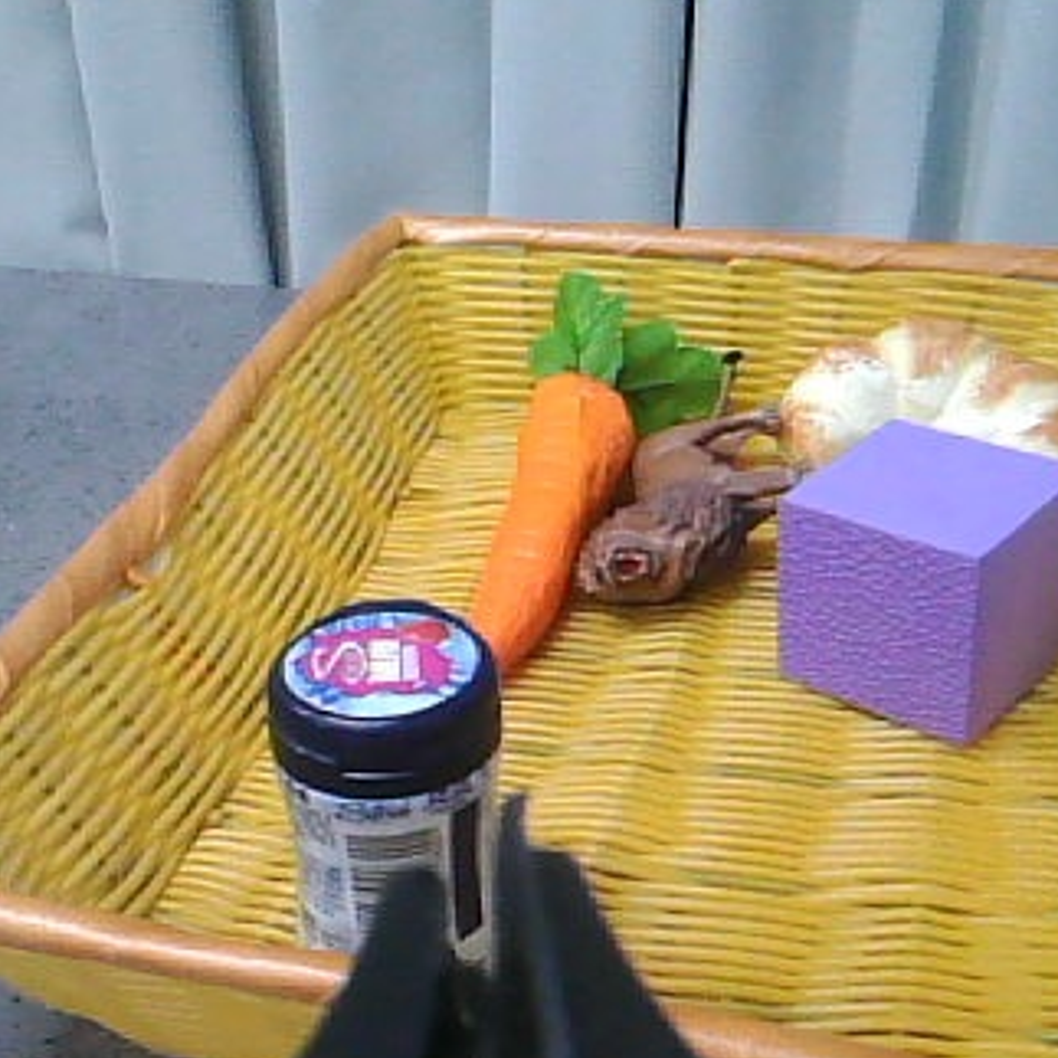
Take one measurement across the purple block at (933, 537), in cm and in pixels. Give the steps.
True size ≈ 7.9 cm
Endpoints: (890, 715), (958, 438)
Size in pixels = √((958 − 890)² + (715 − 438)²) = 285 px
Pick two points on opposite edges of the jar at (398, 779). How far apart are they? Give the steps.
True size ≈ 4.3 cm
Endpoints: (283, 779), (496, 779)
Size in pixels = 496 − 283 = 213 px
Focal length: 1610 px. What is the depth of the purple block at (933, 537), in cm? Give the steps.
Distance from the camera = focal length × true size / size in pixels = 1610 × 7.9 / 285 = 44.6 cm
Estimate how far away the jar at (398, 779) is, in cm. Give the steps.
Distance from the camera = focal length × true size / size in pixels = 1610 × 4.3 / 213 = 32.5 cm
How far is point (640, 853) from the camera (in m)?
0.40
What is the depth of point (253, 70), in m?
0.75
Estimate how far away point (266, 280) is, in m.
0.79
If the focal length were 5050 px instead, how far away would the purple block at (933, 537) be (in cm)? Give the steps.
Distance from the camera = focal length × true size / size in pixels = 5050 × 7.9 / 285 = 140.0 cm
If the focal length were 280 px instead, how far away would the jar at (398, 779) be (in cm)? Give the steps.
Distance from the camera = focal length × true size / size in pixels = 280 × 4.3 / 213 = 5.7 cm
